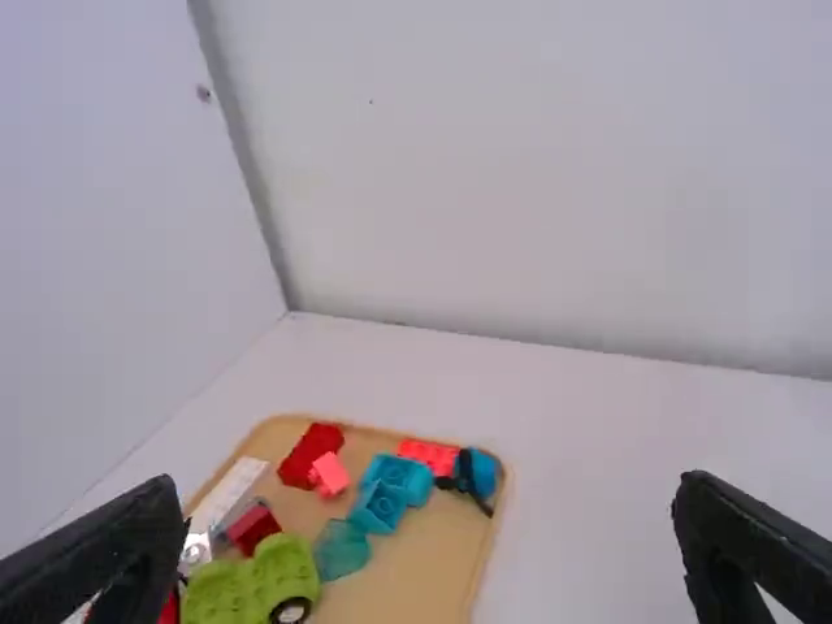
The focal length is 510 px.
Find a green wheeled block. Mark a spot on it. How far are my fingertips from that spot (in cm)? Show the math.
Where the fingertips would meet: pixel (429, 501), depth ≈ 9.5 cm
Green wheeled block: pixel (248, 589), depth ≈ 36.0 cm
Ahead = object depth − fingertip depth = 36.0 − 9.5 = 26.5 cm
Right of the fingertips ≈ -12.8 cm
Down from the fingertips ≈ 16.0 cm
Distance = √(ahead² + right² + down²) = √(26.5² + (-12.8)² + 16.0²) = 33.5 cm
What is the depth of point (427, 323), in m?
0.691
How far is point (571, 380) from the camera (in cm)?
54.2
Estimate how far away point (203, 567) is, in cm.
37.6
